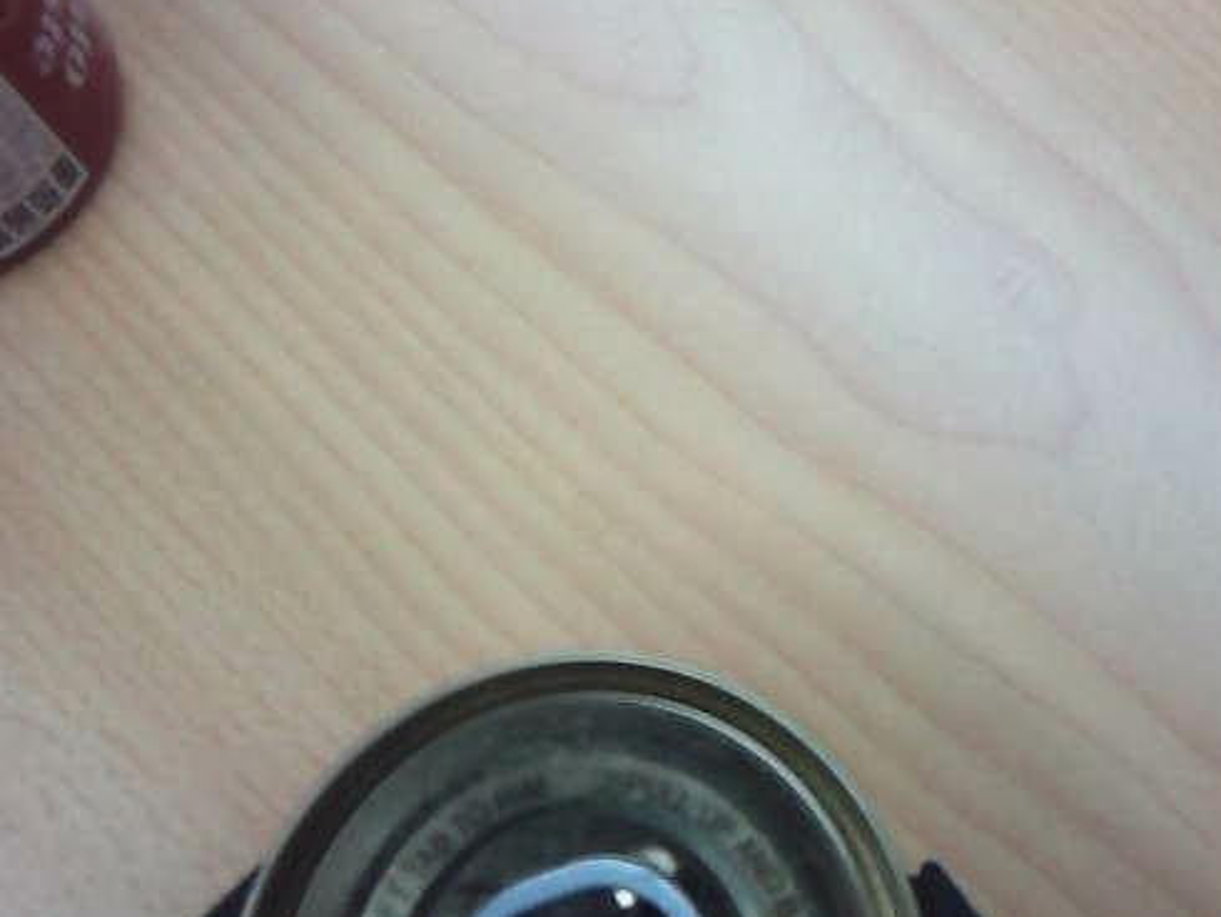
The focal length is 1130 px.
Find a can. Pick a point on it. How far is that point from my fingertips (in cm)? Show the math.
Where the fingertips would meet: at (606, 908), depth ~ 9.6 cm
Can: at (589, 858), depth ~ 9.1 cm
Ahead = object depth - fingertip depth = 9.1 - 9.6 = -0.5 cm
Right of the fingertips ~ -0.1 cm
Down from the fingertips ~ -0.6 cm
Distance = sqrt(ahead**2 + right**2 + down**2) = sqrt((-0.5)**2 + (-0.1)**2 + (-0.6)**2) = 0.8 cm
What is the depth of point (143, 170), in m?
0.149
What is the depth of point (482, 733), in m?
0.093
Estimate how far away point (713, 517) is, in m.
0.139
